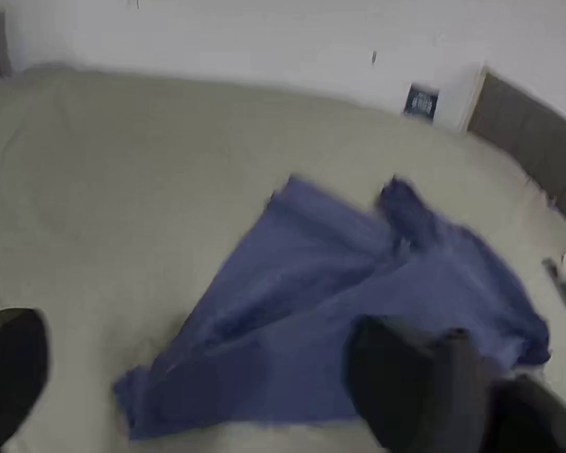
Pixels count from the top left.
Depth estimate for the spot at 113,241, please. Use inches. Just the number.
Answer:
12.9
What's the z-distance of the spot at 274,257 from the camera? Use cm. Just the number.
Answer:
38.1
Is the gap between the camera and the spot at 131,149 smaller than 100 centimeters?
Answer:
Yes
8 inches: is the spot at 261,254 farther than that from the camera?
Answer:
Yes
